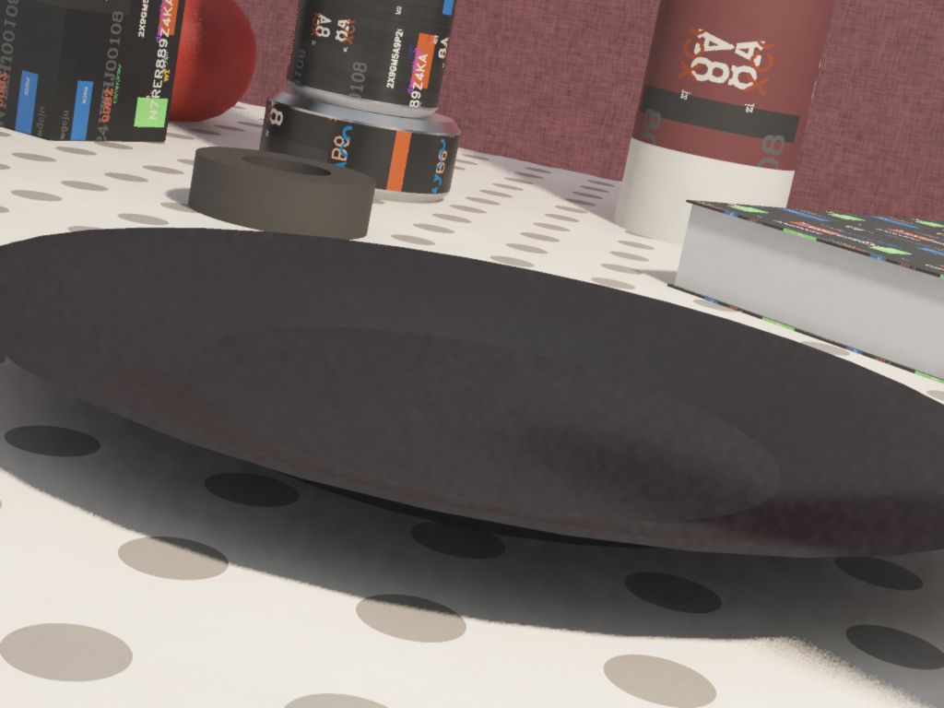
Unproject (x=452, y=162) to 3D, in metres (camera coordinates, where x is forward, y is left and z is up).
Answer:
(0.661, 0.009, 0.082)

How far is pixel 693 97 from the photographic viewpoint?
667 mm

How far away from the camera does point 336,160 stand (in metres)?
0.63

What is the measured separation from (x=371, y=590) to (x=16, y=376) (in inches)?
4.26

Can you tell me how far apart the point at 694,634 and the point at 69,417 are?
123 mm

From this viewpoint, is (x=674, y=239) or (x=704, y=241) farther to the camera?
(x=674, y=239)

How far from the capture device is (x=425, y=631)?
221mm

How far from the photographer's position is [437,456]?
291 millimetres

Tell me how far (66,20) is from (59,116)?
39 millimetres

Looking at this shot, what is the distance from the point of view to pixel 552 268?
1.813 feet

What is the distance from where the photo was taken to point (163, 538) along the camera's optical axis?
0.24m

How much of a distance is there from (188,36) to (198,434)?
0.53 metres

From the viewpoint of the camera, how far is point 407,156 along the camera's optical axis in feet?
2.08

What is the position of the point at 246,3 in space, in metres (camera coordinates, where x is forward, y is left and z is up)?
(3.269, 0.480, 0.747)

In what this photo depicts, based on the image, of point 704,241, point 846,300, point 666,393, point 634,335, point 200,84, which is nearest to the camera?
point 666,393

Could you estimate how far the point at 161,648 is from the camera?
20.0cm

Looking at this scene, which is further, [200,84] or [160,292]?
[200,84]
